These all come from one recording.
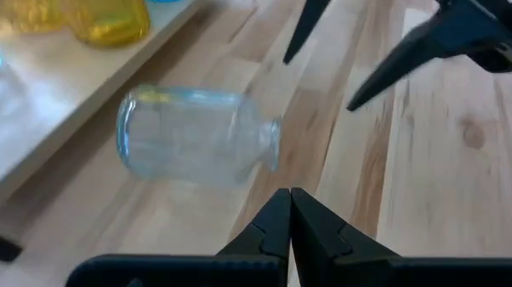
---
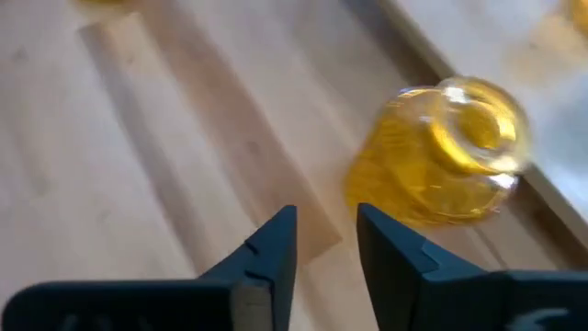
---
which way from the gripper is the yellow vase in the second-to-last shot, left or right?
Left.
